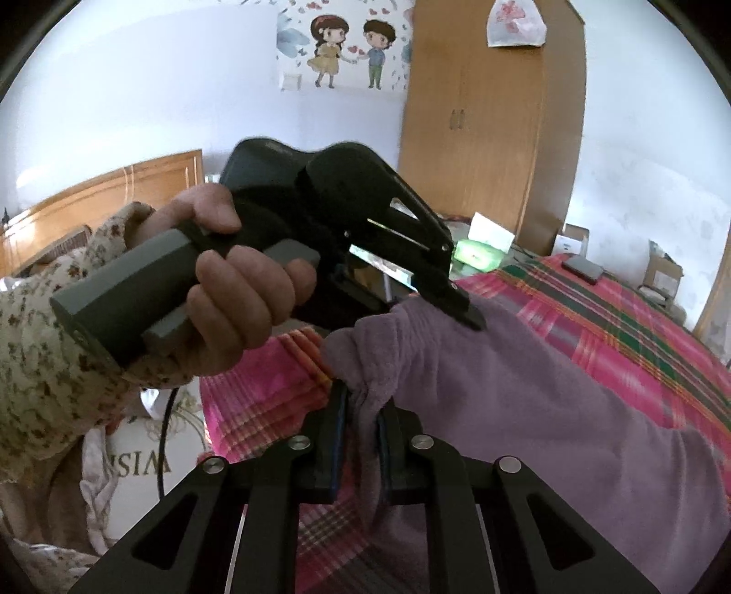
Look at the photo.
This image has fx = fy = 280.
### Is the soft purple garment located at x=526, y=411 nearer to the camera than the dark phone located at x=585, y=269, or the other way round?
the soft purple garment

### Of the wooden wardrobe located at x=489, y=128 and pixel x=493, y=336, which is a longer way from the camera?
the wooden wardrobe located at x=489, y=128

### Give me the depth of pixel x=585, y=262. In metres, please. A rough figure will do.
0.45 m

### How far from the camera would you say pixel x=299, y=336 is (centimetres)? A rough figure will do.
22 cm

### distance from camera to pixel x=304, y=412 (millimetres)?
164 mm

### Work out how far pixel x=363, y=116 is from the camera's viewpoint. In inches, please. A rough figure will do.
47 in

